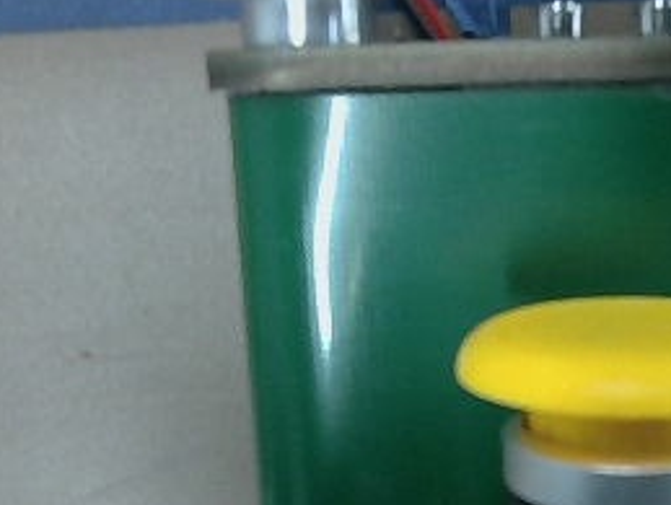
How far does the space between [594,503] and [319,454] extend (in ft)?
0.152

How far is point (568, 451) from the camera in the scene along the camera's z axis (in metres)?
0.133

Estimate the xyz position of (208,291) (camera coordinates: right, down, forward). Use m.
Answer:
(-0.024, 0.008, 0.235)

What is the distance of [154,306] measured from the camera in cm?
23.6

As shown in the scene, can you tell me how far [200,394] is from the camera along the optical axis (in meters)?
0.239

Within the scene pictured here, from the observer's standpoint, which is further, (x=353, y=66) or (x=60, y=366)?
(x=60, y=366)

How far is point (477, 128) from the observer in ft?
0.509

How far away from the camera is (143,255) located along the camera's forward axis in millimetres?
235

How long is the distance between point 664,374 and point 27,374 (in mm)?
146

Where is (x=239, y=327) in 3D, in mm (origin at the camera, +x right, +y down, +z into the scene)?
(-18, 15, 236)

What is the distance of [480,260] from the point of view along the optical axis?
159mm

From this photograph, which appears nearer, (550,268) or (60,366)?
(550,268)

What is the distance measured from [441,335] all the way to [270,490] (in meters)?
0.033

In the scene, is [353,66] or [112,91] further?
[112,91]

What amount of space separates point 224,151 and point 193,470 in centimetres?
6.3

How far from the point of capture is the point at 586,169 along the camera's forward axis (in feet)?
0.510

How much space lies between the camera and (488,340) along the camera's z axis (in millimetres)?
139

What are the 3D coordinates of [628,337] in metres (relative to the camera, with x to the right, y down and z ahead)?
(0.033, 0.010, 0.135)

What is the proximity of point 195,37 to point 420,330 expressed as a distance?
9.0 centimetres

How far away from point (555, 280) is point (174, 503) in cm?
11.3

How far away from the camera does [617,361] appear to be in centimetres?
13.0
